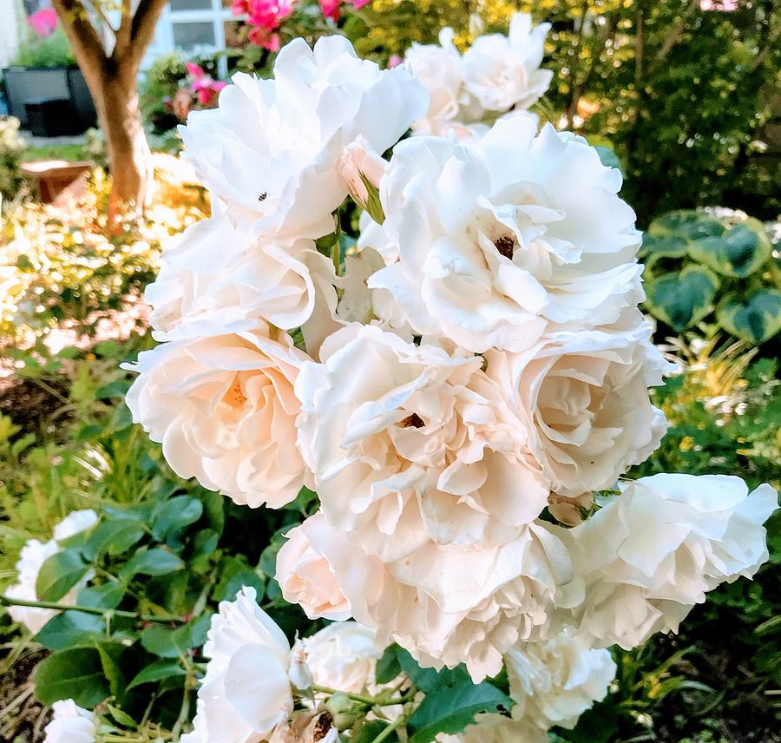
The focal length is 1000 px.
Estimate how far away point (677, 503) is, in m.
0.343
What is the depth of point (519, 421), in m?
0.311
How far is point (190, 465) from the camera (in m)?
0.345
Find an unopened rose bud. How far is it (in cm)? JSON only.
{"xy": [364, 175], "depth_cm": 32.5}
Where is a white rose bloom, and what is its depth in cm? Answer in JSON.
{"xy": [507, 236], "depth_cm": 32.2}
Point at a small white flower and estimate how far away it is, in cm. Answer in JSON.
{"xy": [34, 568], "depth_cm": 56.8}
